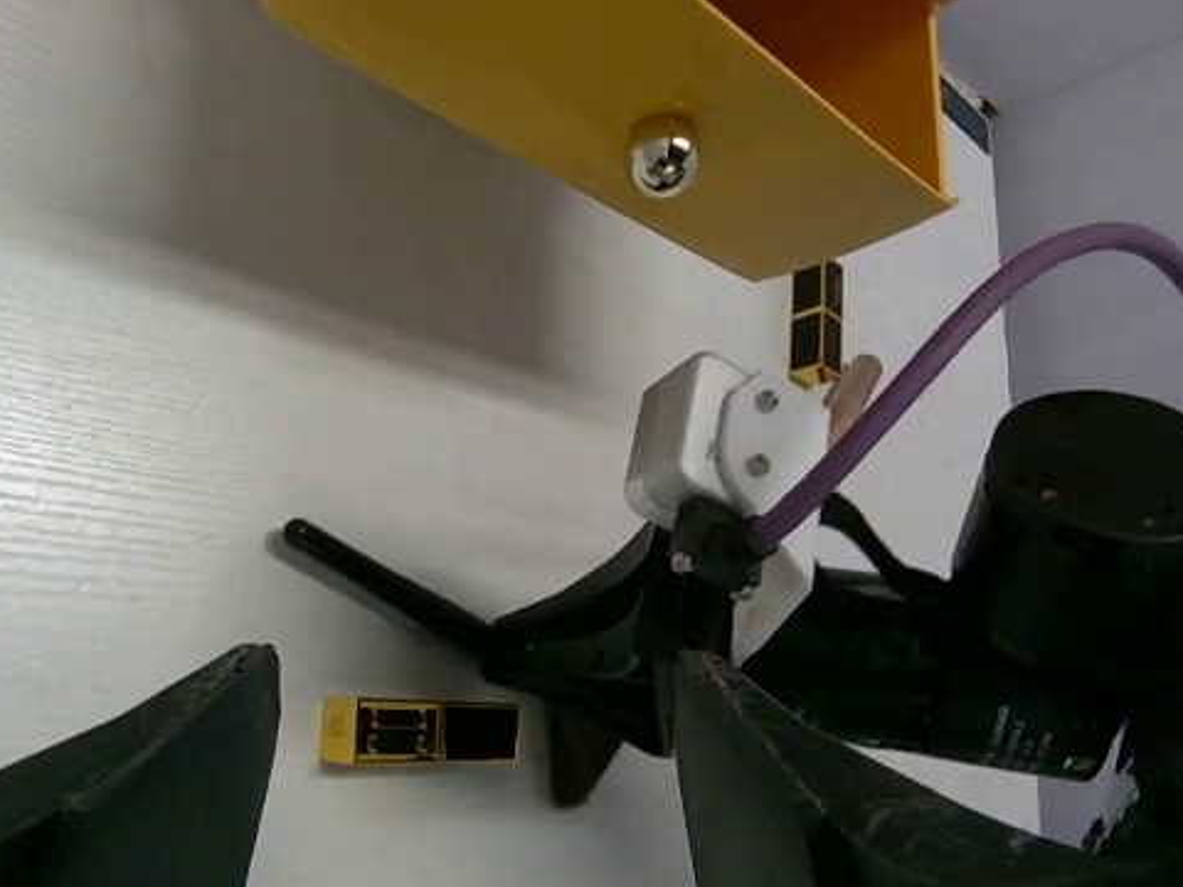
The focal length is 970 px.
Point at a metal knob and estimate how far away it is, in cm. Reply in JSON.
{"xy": [664, 146], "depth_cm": 27.2}
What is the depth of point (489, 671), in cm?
37.7
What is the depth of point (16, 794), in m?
0.087
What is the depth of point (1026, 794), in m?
0.739
